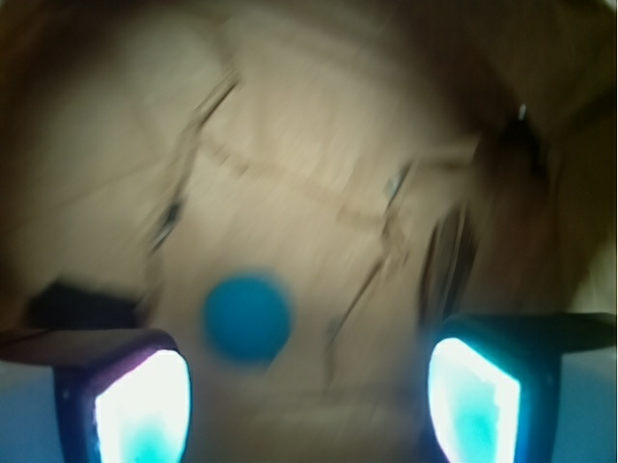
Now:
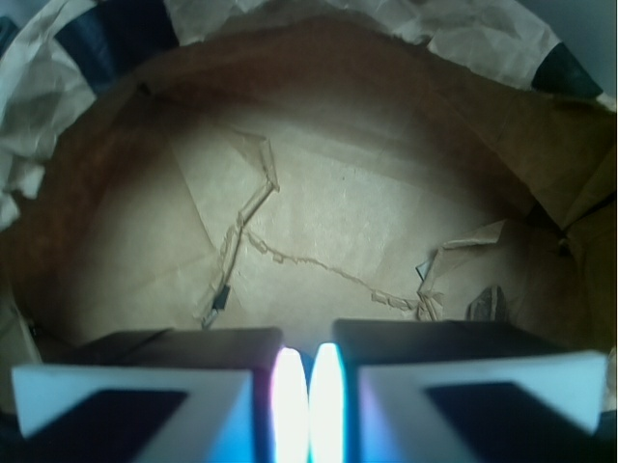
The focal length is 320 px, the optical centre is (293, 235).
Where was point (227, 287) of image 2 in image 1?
[182, 199]
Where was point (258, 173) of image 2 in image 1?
[218, 64]
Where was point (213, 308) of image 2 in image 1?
[167, 222]
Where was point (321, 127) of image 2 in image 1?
[292, 15]
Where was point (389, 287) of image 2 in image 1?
[359, 202]
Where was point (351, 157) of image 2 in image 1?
[326, 54]
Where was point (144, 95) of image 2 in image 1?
out of view
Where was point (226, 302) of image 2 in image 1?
[181, 216]
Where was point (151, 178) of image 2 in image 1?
[85, 68]
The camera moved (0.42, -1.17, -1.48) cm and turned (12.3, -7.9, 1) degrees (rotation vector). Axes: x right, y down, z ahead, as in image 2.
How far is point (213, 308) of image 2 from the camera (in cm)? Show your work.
Match in image 1: (167, 222)
Lens distortion: small
Corrected for the turn = (167, 222) rotated by (-12.3, 7.9, -1) degrees = (215, 292)
Shift in y = 292 - 308 = -16 px
Pixels from centre = 292 - 235 = 57 px
Depth = (focal length * move down - pixels from centre * move ahead) / shift = (320 * (-1.17) - 57 * (-1.48)) / (-16) = (-374.4 - (-84.36)) / (-16) = -290.04 / (-16) = 18.1 cm
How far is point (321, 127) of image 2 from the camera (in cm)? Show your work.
Match in image 1: (292, 15)
Lens distortion: too large to triangulate
Depth ≈ 19.0 cm
